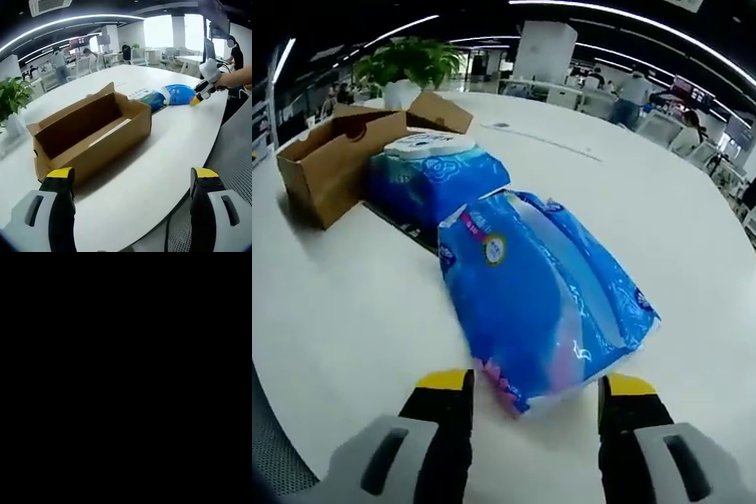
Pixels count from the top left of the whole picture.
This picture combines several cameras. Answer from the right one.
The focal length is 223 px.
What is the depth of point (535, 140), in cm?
39.3
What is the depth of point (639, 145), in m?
0.60
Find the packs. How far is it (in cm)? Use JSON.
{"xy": [542, 293], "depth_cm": 10.4}
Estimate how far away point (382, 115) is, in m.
0.20
